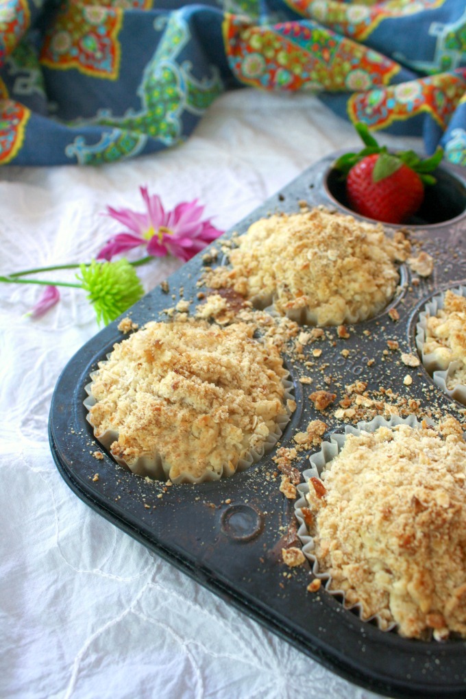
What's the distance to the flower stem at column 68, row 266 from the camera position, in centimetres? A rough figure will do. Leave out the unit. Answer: 42
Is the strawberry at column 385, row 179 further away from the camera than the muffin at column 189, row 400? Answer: yes
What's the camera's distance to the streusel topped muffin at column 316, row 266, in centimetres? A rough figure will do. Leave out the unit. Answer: 37
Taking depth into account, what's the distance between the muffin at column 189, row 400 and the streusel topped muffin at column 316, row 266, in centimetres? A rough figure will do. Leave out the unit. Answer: 8
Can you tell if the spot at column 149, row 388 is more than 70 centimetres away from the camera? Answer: no
